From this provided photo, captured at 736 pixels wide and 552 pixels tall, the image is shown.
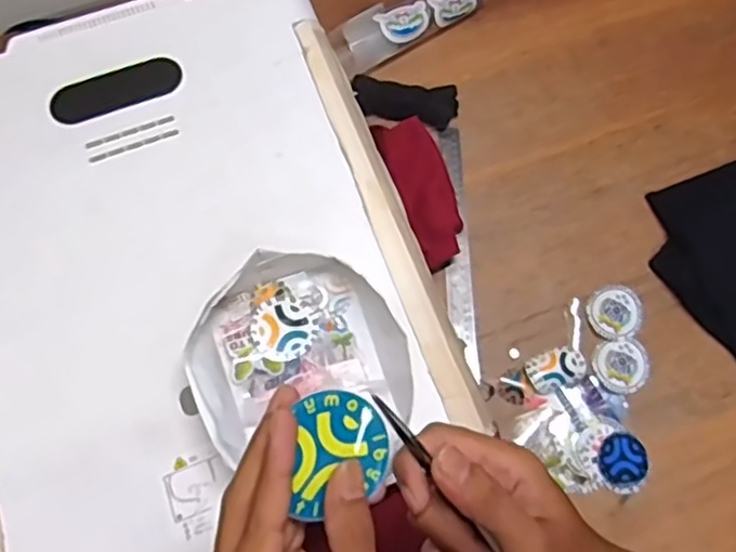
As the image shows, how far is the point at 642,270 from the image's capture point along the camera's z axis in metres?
0.768

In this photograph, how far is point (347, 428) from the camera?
1.084 ft

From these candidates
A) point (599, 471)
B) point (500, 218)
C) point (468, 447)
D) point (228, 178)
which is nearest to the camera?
point (468, 447)

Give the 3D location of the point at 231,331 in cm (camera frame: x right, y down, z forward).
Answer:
(-11.0, 4.5, 57.9)

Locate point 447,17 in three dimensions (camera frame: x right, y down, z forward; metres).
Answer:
(0.100, -0.324, 0.849)

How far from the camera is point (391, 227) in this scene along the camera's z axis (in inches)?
24.50

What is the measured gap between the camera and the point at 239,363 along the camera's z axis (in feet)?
1.871

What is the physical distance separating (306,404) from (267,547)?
0.198 feet

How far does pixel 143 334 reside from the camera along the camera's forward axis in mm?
601

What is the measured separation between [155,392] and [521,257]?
41.5 cm

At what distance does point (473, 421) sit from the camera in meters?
0.575

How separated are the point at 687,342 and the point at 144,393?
1.815 feet

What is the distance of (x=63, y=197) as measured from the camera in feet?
2.106

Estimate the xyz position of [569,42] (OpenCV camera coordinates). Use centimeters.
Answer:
(25.9, -29.9, 86.0)

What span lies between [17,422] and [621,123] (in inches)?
28.20

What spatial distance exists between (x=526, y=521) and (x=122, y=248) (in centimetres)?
43.6

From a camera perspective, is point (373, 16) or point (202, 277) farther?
point (373, 16)

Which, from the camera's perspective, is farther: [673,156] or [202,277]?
[673,156]

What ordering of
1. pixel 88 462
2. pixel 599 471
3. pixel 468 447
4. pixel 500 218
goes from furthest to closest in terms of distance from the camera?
pixel 500 218
pixel 599 471
pixel 88 462
pixel 468 447

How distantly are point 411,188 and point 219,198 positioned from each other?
23.3 cm

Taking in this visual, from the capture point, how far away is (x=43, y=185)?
644 mm

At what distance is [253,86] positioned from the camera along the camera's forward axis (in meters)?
0.662

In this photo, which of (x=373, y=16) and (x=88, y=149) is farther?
(x=373, y=16)
